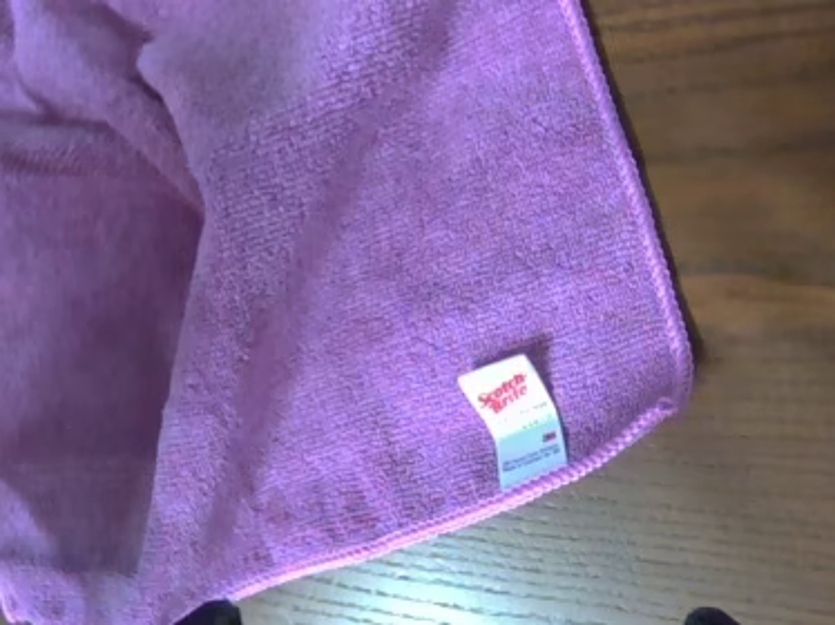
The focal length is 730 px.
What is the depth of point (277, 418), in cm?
23.4
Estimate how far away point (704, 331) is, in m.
0.190
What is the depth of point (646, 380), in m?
0.194
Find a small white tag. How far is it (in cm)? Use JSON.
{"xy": [505, 391], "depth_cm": 20.7}
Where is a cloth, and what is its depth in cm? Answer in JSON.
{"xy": [302, 204], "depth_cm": 19.9}
